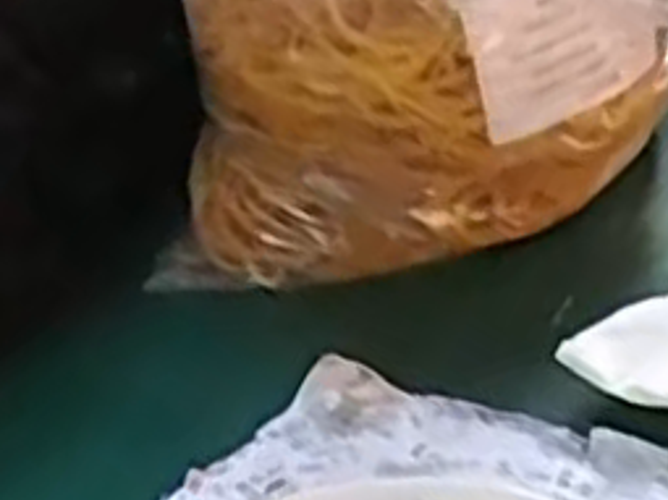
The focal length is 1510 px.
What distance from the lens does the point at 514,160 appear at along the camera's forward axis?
485mm

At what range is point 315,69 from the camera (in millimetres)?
466

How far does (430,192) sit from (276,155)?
54 mm

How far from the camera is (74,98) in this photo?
1.693 ft

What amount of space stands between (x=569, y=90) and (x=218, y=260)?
131mm

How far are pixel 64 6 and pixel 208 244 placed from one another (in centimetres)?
9.6

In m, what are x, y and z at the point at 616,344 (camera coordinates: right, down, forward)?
(0.079, 0.026, 0.423)

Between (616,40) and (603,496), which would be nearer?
(603,496)

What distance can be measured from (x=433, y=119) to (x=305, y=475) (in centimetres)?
12.4

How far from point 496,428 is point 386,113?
0.108 metres

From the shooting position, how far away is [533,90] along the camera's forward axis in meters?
0.473

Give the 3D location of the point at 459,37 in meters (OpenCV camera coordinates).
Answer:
(0.039, -0.065, 0.464)

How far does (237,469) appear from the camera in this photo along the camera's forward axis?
413mm

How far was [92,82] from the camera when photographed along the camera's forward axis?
1.709 ft

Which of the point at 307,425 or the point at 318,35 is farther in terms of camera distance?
the point at 318,35

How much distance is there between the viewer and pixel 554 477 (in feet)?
1.297

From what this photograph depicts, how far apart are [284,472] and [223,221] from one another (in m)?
0.125

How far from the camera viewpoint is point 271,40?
0.471 meters

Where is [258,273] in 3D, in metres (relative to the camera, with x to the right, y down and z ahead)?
(-0.025, 0.008, 0.510)

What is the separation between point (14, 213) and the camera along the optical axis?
48.7 cm
